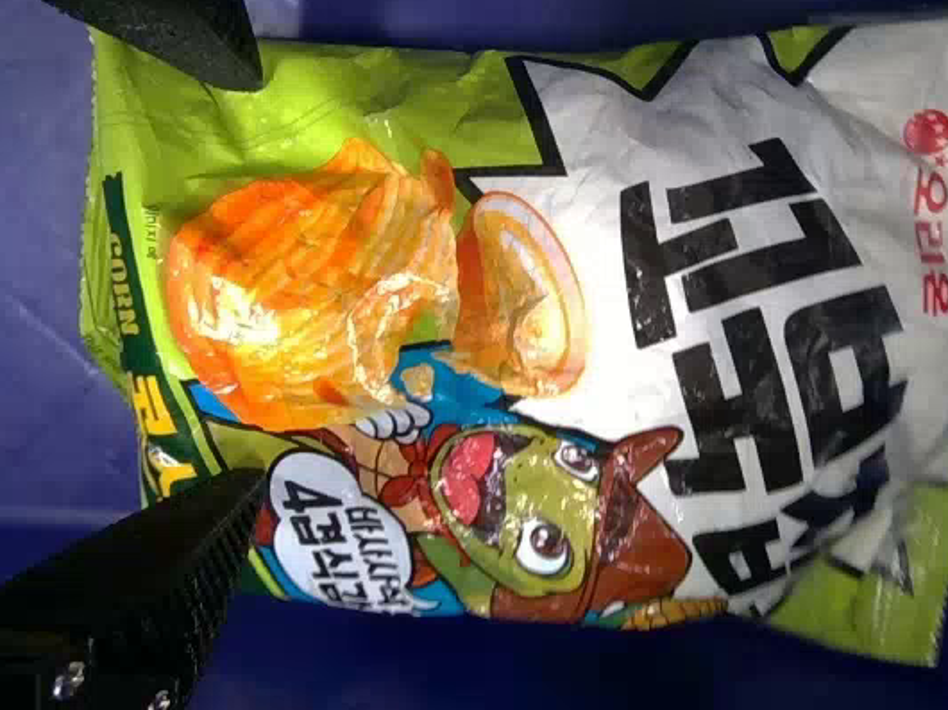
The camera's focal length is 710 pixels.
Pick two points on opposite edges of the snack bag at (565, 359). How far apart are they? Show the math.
Actual size: about 13.5 cm
Endpoints: (551, 620), (582, 58)
Size in pixels = sqrt((582 - 551)^2 + (620 - 58)^2) = 563 px
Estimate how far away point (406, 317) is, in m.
0.158
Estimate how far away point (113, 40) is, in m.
0.161
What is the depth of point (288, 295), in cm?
15.7
